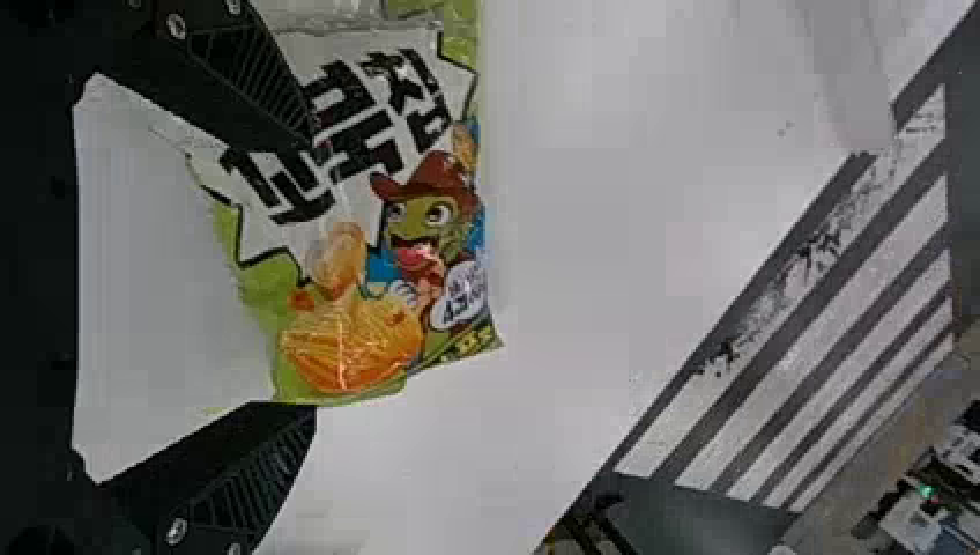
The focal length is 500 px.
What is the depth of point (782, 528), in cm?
510.1
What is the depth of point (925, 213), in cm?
279.2
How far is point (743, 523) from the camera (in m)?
4.206
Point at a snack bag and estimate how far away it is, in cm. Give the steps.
Pixel: (387, 179)
Edge pixels: (323, 36), (390, 392)
Size in pixels = √((390 - 323)² + (392 - 36)²) = 362 px
Actual size ≈ 20.5 cm
Distance from the camera = focal length × actual size / size in pixels = 500 × 20.5 / 362 = 28.3 cm
